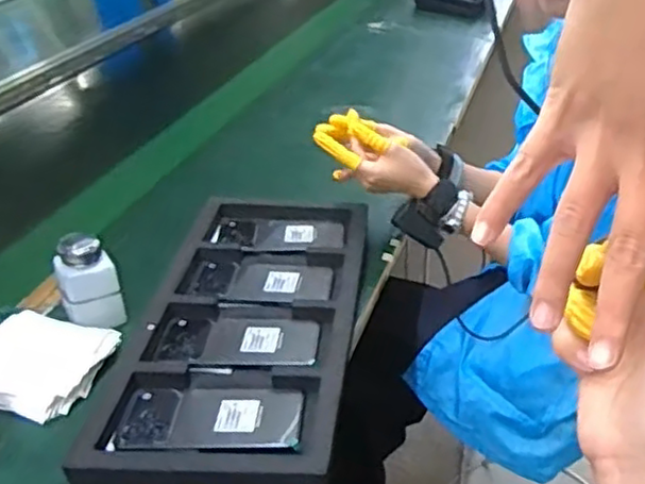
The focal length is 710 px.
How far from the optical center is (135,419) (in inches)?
26.36

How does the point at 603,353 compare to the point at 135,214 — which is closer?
the point at 603,353

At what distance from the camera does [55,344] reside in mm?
761

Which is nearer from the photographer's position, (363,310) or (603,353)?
(603,353)

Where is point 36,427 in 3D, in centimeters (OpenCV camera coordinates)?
(-25.9, 17.4, 69.4)

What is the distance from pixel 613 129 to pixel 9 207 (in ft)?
4.546

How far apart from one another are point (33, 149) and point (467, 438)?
1006mm

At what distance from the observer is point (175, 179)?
3.731 feet

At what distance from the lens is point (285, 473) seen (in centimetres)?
59.9

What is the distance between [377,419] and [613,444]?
90.0cm

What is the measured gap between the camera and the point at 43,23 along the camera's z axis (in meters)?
2.312

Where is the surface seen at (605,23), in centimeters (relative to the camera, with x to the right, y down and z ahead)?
(11.2, -8.6, 27.5)

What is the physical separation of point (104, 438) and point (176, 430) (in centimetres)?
6.0

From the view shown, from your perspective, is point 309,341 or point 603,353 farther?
point 309,341

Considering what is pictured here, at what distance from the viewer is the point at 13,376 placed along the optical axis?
0.734 m

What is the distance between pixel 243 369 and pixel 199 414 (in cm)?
7.3

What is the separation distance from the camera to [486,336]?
3.252 feet

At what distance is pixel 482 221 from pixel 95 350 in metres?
0.532

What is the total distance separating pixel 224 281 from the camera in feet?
2.823

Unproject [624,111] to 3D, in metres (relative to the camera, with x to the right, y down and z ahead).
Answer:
(0.126, -0.054, 0.287)

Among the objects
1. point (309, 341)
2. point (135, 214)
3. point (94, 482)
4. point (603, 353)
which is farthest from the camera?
point (135, 214)

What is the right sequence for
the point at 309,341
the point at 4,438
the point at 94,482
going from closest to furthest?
the point at 94,482
the point at 4,438
the point at 309,341

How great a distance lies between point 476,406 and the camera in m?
0.989
